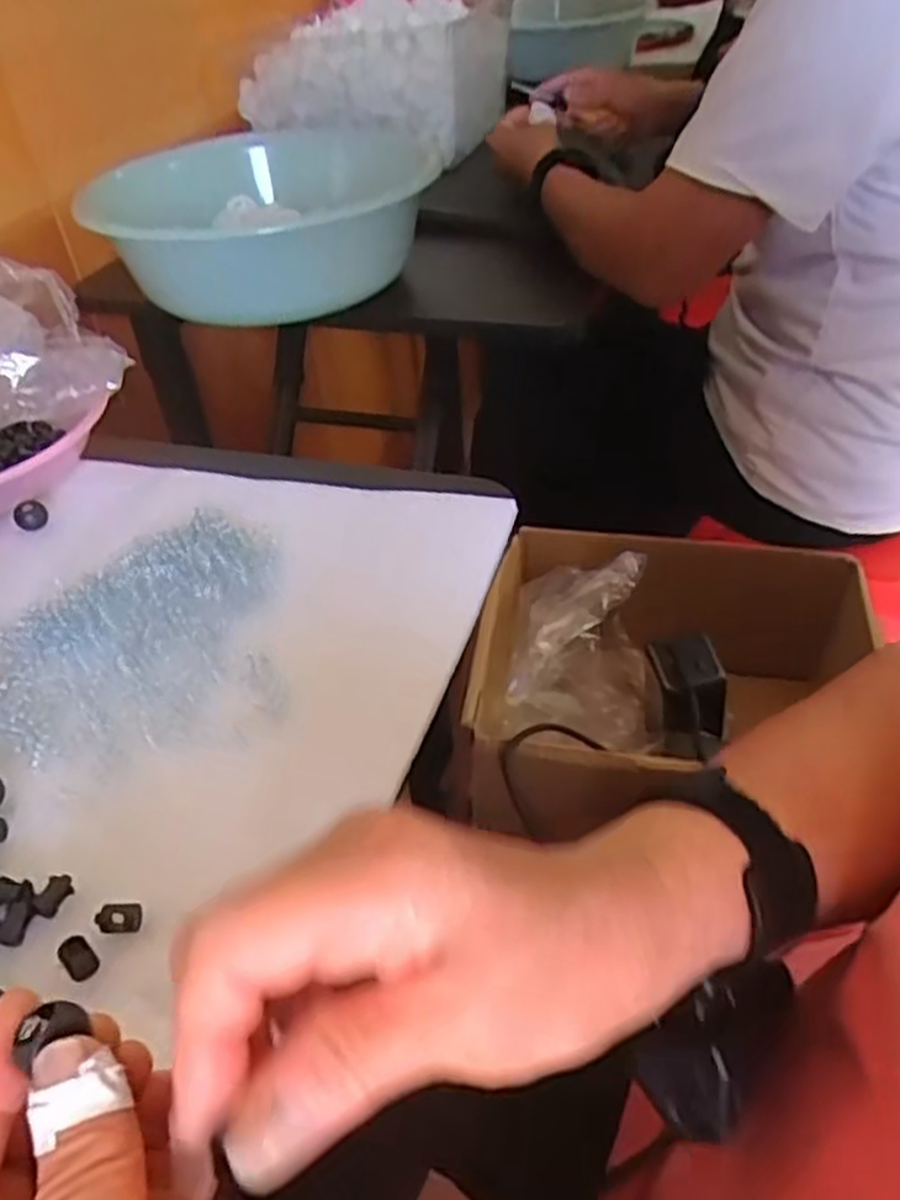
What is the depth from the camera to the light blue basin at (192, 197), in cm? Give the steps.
Edge pixels: (73, 213), (418, 213)
Actual size across the line of sight ≈ 29.8 cm
Size in the image = 418 - 73 = 345 px
Focal length ≈ 860 px
Depth = focal length × actual size / size in the image = 860 × 29.8 / 345 = 74.3 cm
